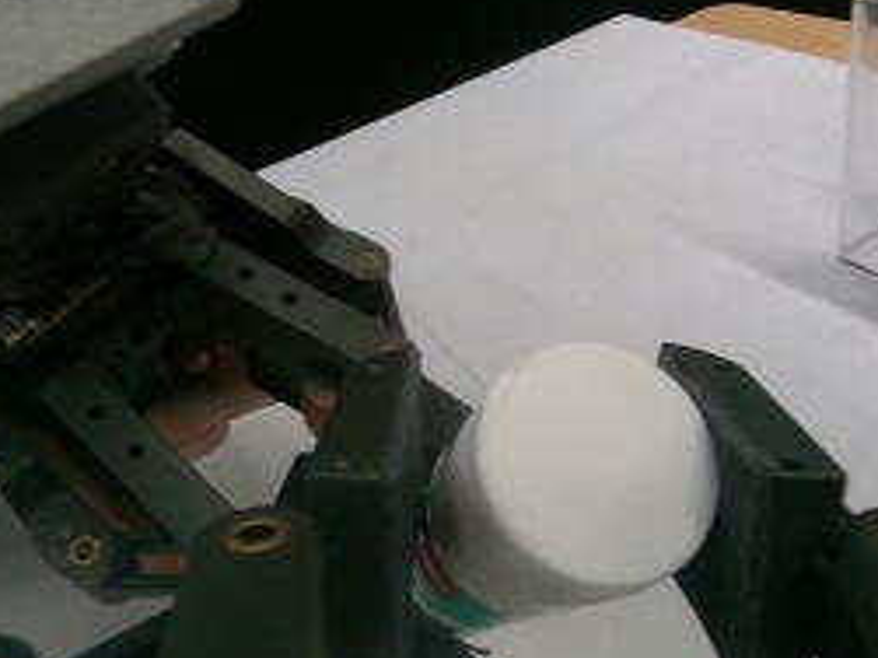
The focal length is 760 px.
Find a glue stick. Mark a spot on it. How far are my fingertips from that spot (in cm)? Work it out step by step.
Where the fingertips would meet: at (531, 411), depth ~ 11.2 cm
Glue stick: at (571, 495), depth ~ 7.7 cm
Ahead = object depth - fingertip depth = 7.7 - 11.2 = -3.5 cm
Right of the fingertips ~ 0.1 cm
Down from the fingertips ~ 0.6 cm
Straight-line distance = sqrt(ahead**2 + right**2 + down**2) = sqrt((-3.5)**2 + 0.1**2 + 0.6**2) = 3.6 cm
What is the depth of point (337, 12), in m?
0.93
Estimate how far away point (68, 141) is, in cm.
12.3
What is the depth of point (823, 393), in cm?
24.6
